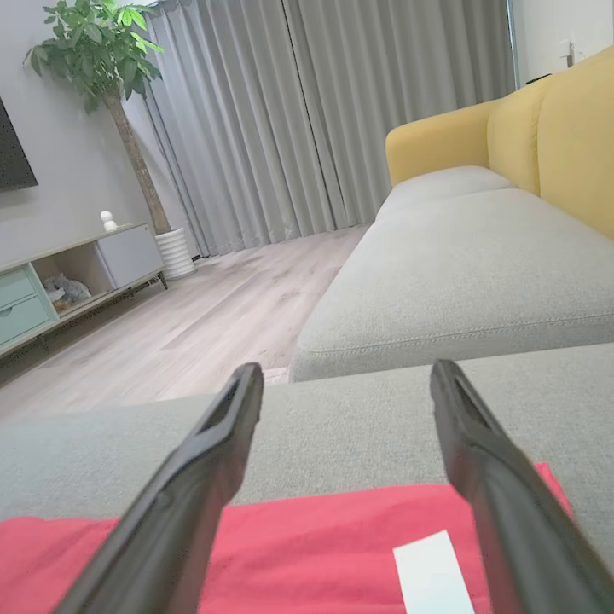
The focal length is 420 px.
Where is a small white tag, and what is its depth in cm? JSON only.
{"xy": [429, 572], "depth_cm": 18.8}
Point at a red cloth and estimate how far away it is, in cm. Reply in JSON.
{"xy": [304, 548], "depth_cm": 21.7}
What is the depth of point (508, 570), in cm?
6.2
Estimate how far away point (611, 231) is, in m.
0.80
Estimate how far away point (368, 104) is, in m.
3.25
